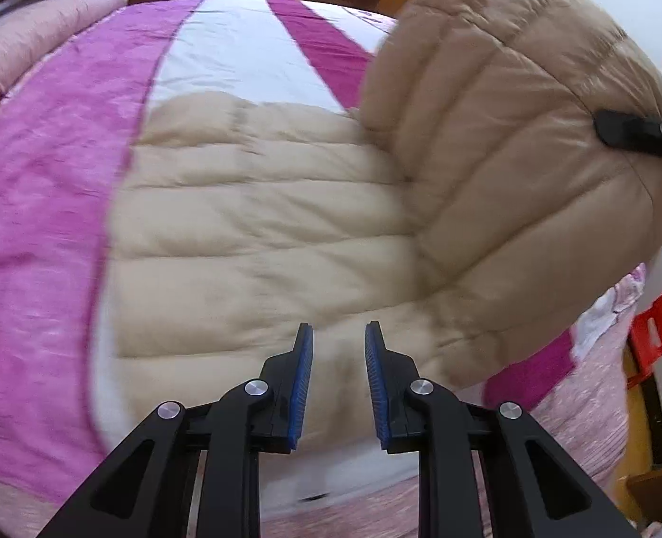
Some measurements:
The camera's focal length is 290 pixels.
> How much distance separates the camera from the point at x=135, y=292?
approximately 13.5 cm
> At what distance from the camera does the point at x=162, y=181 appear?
approximately 17.9 cm
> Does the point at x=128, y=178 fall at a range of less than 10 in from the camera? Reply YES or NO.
YES
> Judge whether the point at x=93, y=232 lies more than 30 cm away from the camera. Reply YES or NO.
NO
